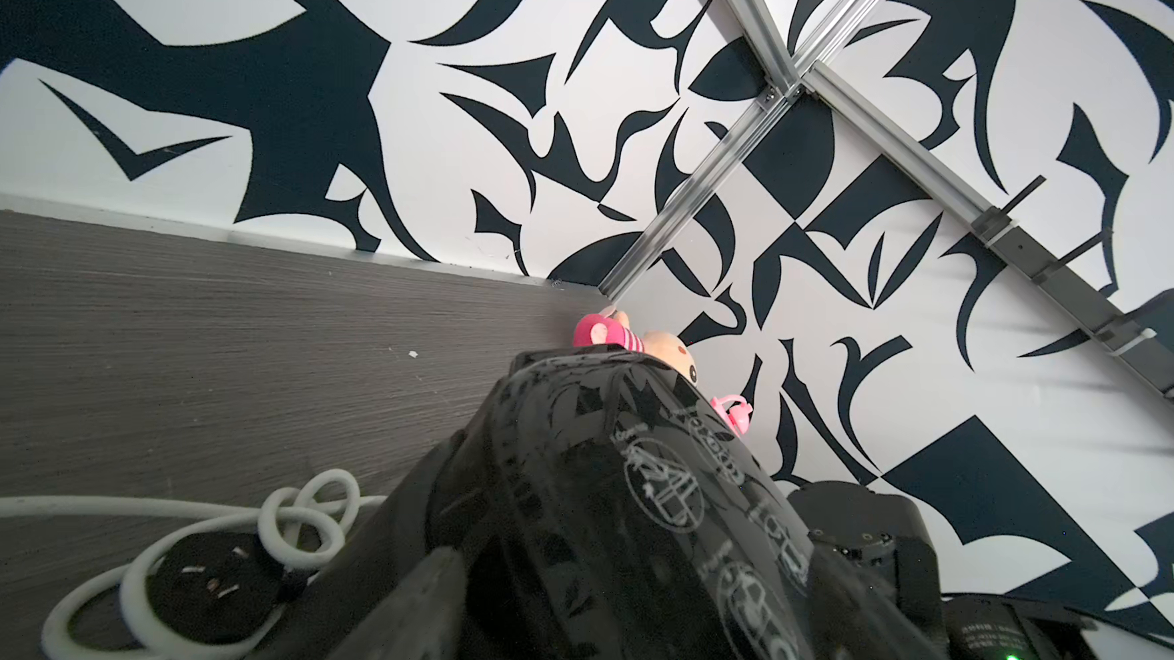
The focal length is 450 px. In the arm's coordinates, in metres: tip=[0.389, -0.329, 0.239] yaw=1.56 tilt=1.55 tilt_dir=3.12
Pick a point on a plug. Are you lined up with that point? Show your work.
Plug: pixel (200, 583)
Where the gripper would land if lowered straight down: below the picture
Gap right in the picture ≈ -0.081 m
Gap up in the picture ≈ 0.065 m
Picture right, in the arm's axes = (cos(yaw), sin(yaw)) = (cos(1.56), sin(1.56)) = (0.011, 1.000)
Picture up, in the arm's axes = (-sin(yaw), cos(yaw)) = (-1.000, 0.011)
Move = gap right · picture right + gap up · picture up = -0.081 · (0.011, 1.000) + 0.065 · (-1.000, 0.011) = (-0.066, -0.080) m
Goal = tip + move = (0.389, -0.329) + (-0.066, -0.080) = (0.323, -0.409) m
Distance to move = √((-0.066)² + (-0.080)²) = 0.104 m
Lined up (within 0.02 m)? 0.104 ≥ 0.02, so no
